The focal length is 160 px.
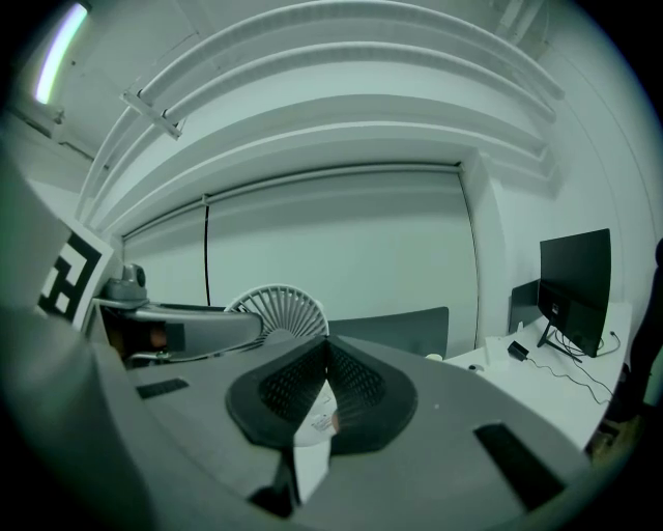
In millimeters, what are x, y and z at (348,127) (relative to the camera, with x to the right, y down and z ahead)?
(87, -679, 643)

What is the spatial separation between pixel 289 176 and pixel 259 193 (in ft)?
0.721

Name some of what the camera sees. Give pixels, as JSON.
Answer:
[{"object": "fan", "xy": [277, 310]}]

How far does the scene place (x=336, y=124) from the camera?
2.211ft

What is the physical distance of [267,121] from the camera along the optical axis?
2.113 feet

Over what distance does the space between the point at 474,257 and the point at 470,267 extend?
0.068 meters

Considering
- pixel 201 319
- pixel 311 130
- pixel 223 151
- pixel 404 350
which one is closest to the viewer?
pixel 201 319

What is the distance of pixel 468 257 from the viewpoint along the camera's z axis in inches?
29.75

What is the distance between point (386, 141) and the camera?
25.61 inches

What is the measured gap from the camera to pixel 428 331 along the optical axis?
1.685ft

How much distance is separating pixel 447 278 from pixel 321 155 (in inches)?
38.07

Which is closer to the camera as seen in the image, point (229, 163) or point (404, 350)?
point (404, 350)

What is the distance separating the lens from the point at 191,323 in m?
0.079

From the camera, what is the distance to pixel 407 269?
78.3 cm

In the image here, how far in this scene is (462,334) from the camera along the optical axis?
0.732 meters

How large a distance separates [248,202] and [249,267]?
0.407 metres

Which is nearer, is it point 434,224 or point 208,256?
point 434,224

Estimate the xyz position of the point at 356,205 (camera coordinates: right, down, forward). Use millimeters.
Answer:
(141, -306, 826)
